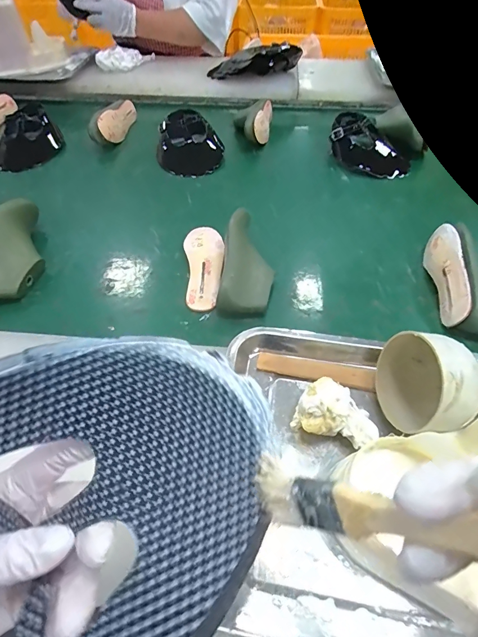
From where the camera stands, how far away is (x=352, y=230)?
25.08 inches

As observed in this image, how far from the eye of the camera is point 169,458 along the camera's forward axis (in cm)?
18.7

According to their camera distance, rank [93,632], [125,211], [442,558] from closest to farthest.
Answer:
[442,558], [93,632], [125,211]

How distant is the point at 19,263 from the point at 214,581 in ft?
1.736

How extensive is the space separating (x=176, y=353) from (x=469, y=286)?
1.442 feet

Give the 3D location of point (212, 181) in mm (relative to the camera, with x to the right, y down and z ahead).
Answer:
(-54, -275, 727)

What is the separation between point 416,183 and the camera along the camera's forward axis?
71.6cm

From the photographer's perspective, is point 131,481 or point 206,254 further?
point 206,254

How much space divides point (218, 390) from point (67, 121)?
1050 mm

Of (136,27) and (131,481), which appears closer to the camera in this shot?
(131,481)

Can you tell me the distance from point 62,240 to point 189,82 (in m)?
0.565

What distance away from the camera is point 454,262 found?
1.655ft

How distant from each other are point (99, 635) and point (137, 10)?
1.172 meters

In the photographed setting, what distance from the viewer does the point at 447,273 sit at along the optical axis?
512 millimetres

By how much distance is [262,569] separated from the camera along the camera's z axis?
0.281m

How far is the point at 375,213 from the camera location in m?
0.669

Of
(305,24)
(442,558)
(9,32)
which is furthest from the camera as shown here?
(305,24)

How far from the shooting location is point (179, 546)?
0.174 m

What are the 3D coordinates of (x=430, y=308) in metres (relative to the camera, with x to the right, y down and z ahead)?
(0.269, -0.015, 0.509)

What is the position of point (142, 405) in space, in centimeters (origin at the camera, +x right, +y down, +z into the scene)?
(-5.1, 4.6, 19.1)

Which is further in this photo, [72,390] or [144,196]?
[144,196]

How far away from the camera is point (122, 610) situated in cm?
16.6

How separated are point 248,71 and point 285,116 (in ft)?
0.473
